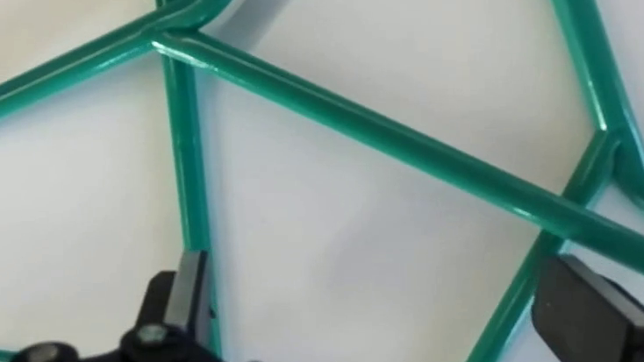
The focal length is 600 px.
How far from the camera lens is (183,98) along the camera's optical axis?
170 millimetres

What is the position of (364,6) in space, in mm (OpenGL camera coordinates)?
(11, 47, -164)

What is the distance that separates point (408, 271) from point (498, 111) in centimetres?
5.4

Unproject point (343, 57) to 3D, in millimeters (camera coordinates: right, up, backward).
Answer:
(5, 34, -169)

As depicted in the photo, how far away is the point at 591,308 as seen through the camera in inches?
5.44

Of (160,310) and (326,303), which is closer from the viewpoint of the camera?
(160,310)

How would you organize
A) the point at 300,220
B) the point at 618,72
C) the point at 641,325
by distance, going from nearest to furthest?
the point at 641,325
the point at 618,72
the point at 300,220

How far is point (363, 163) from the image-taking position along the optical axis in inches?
7.00

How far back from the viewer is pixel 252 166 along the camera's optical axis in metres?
0.180

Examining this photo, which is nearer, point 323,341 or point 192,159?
point 192,159

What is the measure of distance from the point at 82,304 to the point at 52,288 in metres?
0.012

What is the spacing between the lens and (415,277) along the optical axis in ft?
0.616

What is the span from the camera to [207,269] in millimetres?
148

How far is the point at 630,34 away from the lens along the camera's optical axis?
0.534 feet

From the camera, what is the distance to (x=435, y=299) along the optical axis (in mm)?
190

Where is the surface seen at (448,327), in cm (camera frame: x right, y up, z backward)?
(3.9, -4.6, -19.2)

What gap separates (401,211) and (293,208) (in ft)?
0.105

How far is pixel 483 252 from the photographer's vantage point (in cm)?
18.4

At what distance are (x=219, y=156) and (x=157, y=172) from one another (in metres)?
0.021

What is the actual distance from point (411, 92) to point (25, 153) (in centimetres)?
12.1

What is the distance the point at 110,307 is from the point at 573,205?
0.146 meters

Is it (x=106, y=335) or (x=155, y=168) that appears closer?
(x=155, y=168)

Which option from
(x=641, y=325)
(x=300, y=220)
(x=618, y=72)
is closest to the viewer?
(x=641, y=325)
